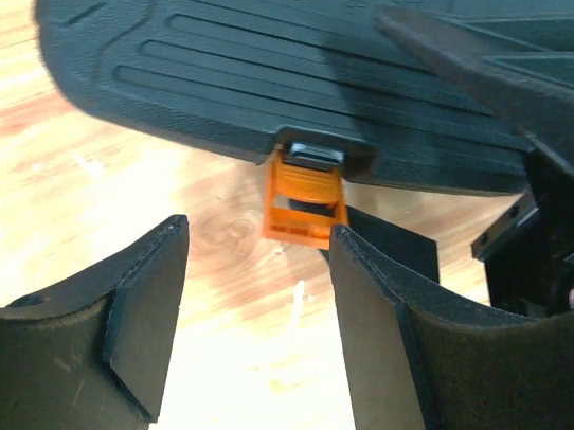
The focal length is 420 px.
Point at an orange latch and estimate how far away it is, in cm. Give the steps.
Position in the image: (297, 183)
Edge pixels: (266, 193), (347, 209)
Size in the image = √((347 − 266)² + (209 − 193)²) = 83 px
Physical size ≈ 3.9 cm
Depth = focal length × physical size / size in the image = 420 × 3.9 / 83 = 19.7 cm
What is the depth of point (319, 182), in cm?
18.9
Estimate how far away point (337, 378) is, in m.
0.239
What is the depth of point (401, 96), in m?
0.169
